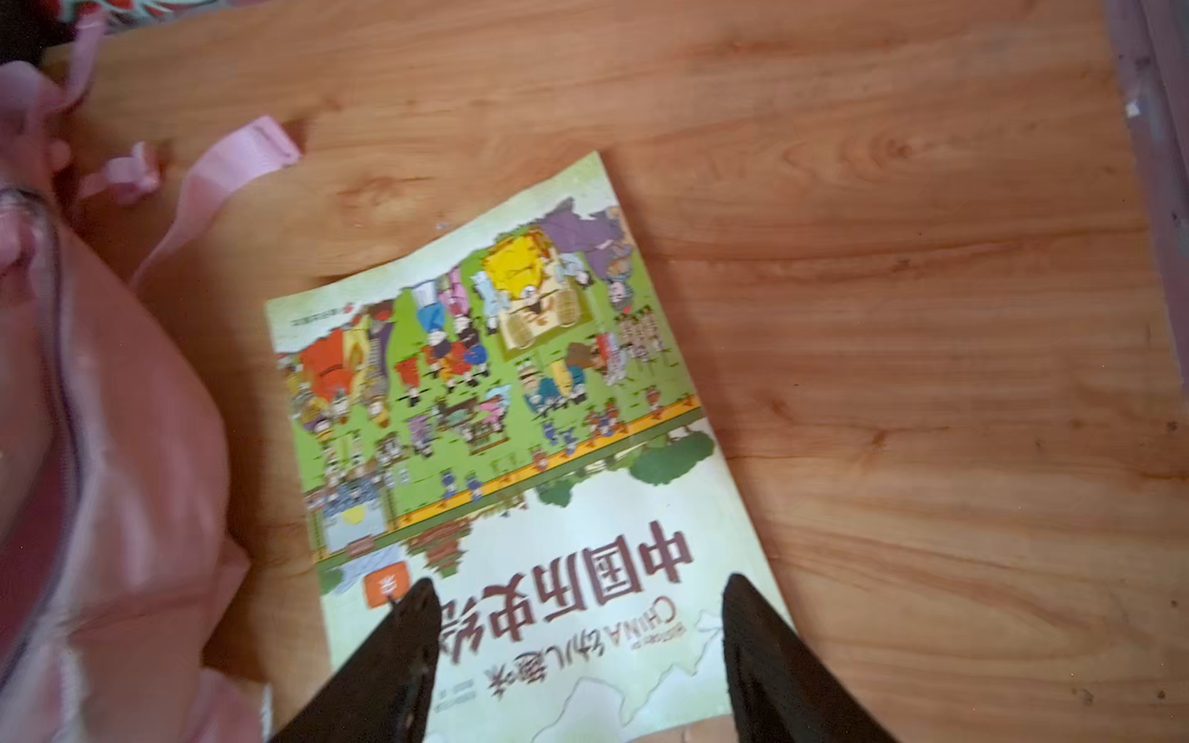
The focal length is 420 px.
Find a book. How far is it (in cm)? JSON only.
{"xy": [514, 465], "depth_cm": 19.6}
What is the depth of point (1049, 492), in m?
0.154
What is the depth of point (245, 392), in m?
0.240
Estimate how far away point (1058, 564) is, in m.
0.150
